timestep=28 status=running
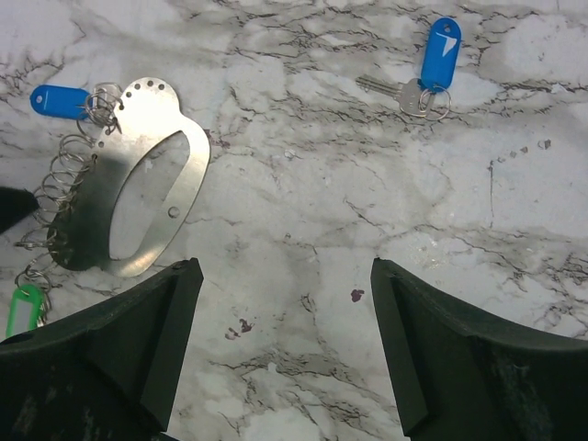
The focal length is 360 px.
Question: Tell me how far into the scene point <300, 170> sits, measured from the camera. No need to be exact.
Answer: 245 millimetres

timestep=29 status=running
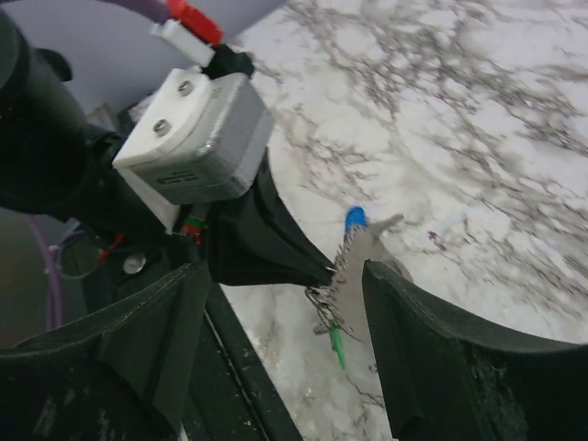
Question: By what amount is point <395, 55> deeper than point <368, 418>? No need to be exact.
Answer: 203 millimetres

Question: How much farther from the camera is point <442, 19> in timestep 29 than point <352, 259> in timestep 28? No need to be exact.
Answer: 266 millimetres

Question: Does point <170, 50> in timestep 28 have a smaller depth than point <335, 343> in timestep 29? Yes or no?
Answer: Yes

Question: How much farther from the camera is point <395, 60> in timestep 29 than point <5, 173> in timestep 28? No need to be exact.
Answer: 230 millimetres

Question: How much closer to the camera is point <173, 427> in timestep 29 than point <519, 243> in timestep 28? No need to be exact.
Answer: 124 millimetres

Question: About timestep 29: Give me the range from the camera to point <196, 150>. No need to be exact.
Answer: 111 millimetres

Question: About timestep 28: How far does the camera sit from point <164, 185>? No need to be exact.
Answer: 254 millimetres

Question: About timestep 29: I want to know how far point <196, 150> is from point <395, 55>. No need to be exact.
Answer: 474 millimetres

